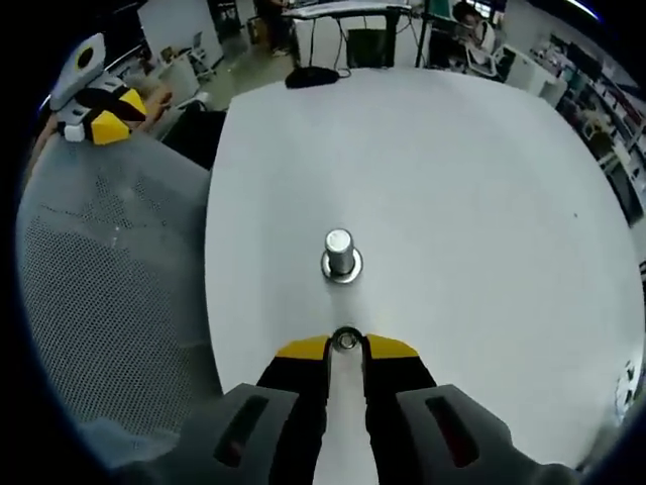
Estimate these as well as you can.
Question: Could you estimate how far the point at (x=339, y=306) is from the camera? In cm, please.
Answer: 18.8 cm

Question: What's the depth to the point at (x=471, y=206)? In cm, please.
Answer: 22.3 cm

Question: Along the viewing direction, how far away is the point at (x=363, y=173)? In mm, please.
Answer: 247 mm

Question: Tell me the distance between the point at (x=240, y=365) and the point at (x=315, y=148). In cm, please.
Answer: 27.5 cm

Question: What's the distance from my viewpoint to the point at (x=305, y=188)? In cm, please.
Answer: 24.2 cm

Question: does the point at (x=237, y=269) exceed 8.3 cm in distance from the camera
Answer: yes

